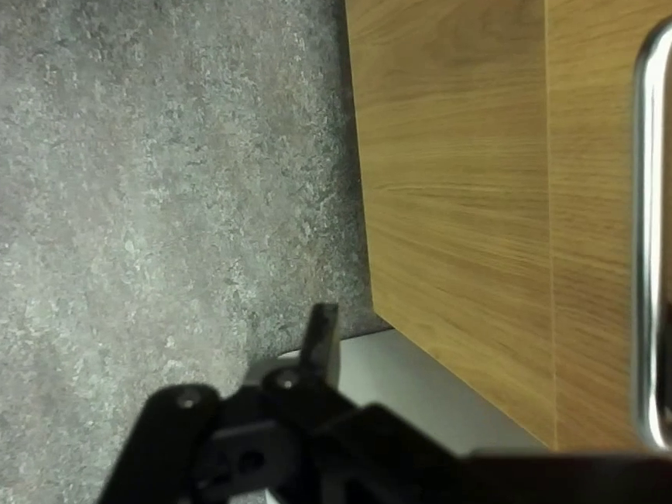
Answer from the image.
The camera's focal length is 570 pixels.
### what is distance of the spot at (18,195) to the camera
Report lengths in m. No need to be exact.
Around 0.77m.

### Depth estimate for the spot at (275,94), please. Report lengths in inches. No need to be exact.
Around 32in.

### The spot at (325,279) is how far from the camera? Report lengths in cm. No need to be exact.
Around 89cm.

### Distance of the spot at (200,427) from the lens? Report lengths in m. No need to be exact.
Around 0.10m.

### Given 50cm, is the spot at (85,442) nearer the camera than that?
No.

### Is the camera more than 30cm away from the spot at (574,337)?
Yes.

